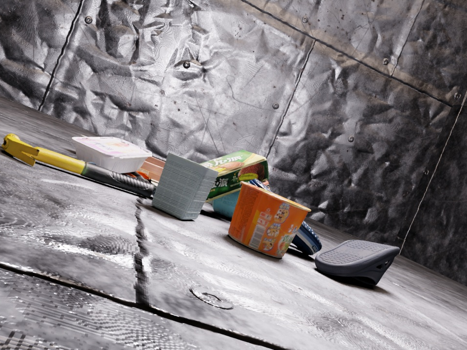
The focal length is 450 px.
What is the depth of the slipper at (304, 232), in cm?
103.3
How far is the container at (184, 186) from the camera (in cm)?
88.7
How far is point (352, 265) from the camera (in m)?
0.95
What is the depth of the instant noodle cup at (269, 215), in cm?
89.5
